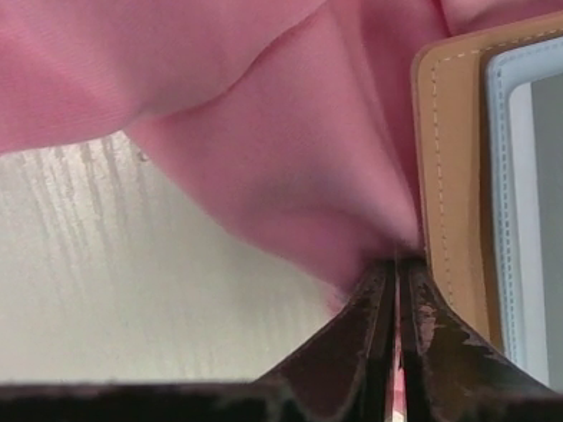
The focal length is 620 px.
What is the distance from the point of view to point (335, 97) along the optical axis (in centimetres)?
12.1

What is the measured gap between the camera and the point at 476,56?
114mm

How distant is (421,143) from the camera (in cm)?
12.1

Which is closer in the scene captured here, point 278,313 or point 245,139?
point 245,139

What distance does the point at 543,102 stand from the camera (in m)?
0.116

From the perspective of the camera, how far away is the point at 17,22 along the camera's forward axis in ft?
0.345

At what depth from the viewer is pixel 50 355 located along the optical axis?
15.1 cm

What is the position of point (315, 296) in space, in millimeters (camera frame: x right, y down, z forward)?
(9, 21, 151)

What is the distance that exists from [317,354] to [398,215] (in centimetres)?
4.8

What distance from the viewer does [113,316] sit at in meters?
0.149

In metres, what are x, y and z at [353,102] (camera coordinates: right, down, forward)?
(0.014, -0.021, 0.121)

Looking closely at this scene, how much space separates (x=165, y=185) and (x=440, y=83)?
0.062 metres

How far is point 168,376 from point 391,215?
0.068 meters

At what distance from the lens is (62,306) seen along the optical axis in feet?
0.482

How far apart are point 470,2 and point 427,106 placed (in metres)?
0.022

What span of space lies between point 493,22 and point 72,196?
0.306 feet

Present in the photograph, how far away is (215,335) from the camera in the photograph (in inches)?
6.01

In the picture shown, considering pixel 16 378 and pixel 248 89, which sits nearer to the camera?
pixel 248 89

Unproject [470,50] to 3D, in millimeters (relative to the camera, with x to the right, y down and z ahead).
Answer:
(36, -31, 114)

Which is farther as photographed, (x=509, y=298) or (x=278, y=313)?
(x=278, y=313)

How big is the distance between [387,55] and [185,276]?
0.219 feet
